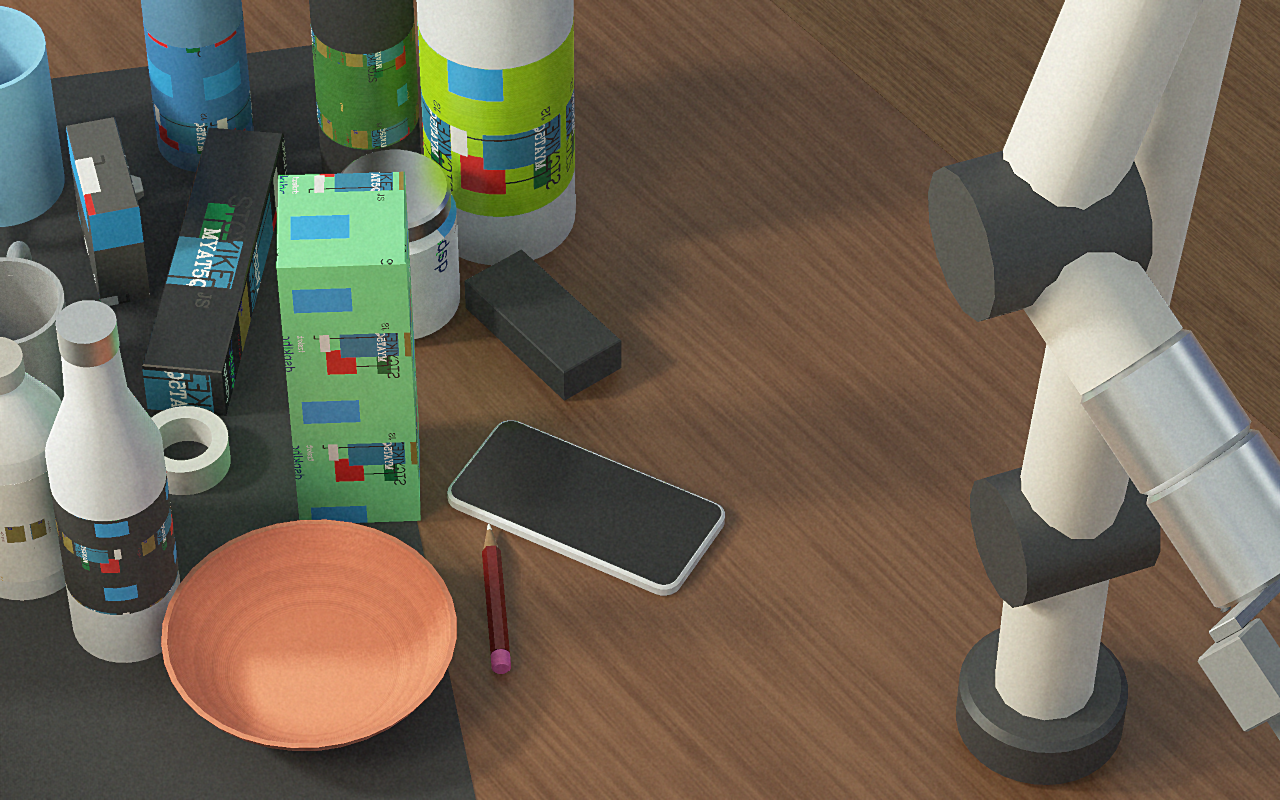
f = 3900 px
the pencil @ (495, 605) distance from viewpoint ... 6.9 feet
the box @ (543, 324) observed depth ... 7.3 feet
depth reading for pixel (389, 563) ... 6.9 feet
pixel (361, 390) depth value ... 6.8 feet
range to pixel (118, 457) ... 6.5 feet
